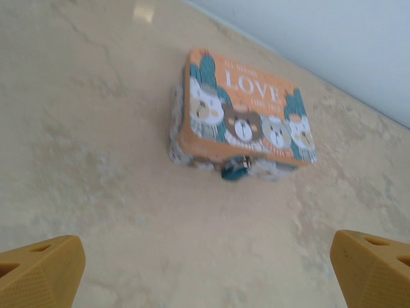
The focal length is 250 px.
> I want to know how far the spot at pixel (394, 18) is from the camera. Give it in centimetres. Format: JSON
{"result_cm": 50.5}
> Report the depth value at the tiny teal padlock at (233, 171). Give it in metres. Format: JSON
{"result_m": 0.308}
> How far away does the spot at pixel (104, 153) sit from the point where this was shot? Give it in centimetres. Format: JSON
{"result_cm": 27.4}
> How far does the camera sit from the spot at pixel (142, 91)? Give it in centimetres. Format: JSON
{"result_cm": 33.3}
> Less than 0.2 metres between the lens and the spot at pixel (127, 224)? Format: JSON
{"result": false}
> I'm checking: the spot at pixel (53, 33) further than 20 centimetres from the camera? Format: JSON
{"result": true}
